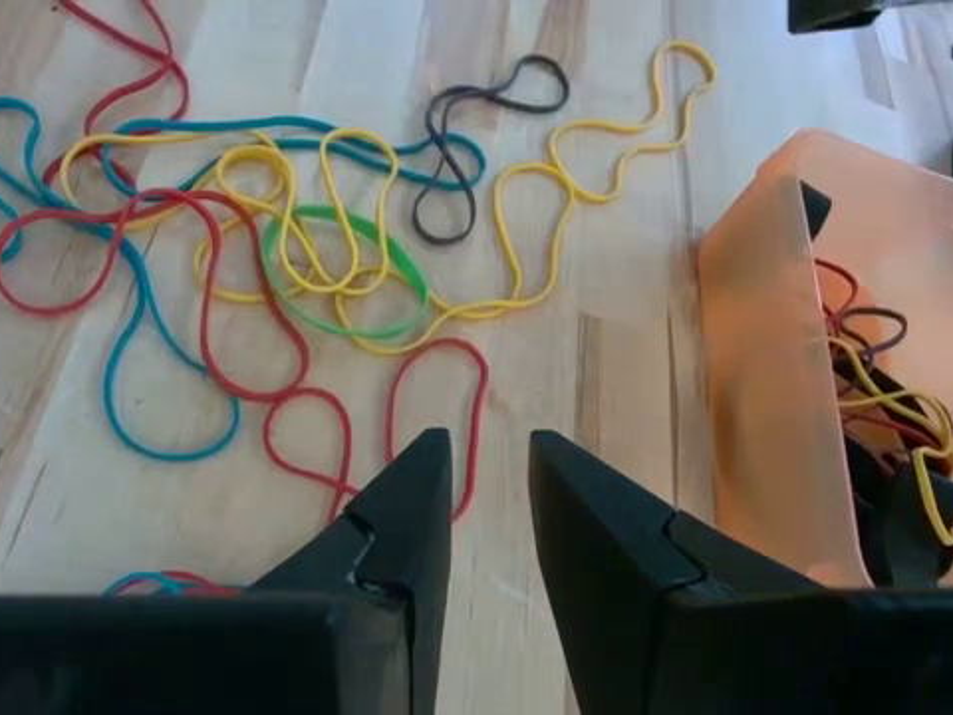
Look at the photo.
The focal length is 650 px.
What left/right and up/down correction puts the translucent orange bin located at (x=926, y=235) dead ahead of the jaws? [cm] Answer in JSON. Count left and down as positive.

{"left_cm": -21.4, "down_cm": -0.2}

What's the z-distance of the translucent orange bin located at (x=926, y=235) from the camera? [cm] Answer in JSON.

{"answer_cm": 29.9}

